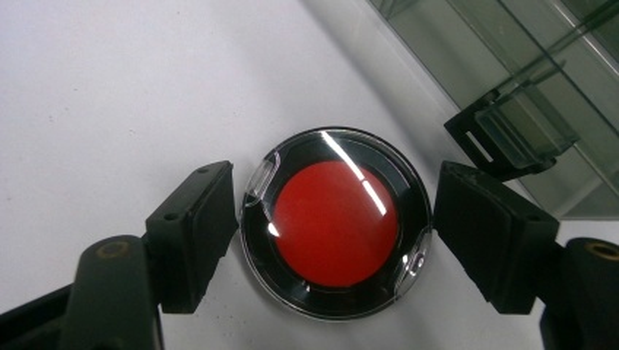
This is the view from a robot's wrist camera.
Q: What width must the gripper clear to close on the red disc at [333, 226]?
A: Probably around 0.040 m.
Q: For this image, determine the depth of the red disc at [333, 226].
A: Around 0.102 m.
